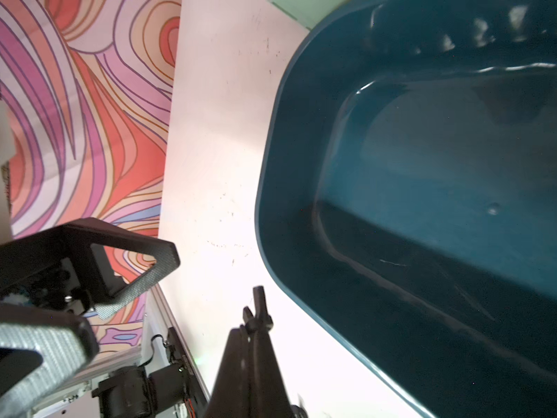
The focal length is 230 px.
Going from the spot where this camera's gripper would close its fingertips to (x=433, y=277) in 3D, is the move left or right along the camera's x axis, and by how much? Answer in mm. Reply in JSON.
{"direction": "right", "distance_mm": 108}

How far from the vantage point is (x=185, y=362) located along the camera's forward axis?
428 millimetres

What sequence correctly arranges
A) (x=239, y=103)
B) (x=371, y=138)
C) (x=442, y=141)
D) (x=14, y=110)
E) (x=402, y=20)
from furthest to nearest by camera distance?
(x=14, y=110) → (x=239, y=103) → (x=371, y=138) → (x=442, y=141) → (x=402, y=20)

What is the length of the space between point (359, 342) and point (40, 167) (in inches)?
23.97

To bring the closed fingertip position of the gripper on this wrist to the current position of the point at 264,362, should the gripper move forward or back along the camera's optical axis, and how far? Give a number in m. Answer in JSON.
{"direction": "back", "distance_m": 0.022}

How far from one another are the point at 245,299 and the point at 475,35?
300 millimetres

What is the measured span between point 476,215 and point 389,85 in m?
0.097

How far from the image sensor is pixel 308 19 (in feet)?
0.551

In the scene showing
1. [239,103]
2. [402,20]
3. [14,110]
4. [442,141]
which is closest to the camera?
[402,20]

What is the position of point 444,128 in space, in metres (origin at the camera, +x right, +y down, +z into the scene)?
(0.100, -0.046, 0.155)

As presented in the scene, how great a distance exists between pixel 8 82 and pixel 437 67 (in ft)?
2.012

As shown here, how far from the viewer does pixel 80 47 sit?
1.320 feet

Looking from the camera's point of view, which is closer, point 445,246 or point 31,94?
point 445,246

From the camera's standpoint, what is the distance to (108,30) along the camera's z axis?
42.1 cm

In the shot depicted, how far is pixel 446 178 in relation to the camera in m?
0.155

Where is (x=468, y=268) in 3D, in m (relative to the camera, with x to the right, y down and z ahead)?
(0.109, 0.032, 0.149)

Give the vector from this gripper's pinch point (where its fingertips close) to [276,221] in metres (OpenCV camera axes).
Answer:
(0.008, -0.041, 0.103)

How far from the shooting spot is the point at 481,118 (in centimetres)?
14.4

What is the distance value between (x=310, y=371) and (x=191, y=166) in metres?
0.348

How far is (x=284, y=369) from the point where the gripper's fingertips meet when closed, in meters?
0.202

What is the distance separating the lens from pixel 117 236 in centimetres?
15.3

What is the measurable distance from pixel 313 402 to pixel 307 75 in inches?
10.74

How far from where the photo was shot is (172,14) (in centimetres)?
47.9

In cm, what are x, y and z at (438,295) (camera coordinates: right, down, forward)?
(9.9, 5.1, 15.9)

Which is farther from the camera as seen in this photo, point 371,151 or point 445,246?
point 371,151

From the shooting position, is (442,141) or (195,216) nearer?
(442,141)

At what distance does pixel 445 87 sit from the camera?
0.155 meters
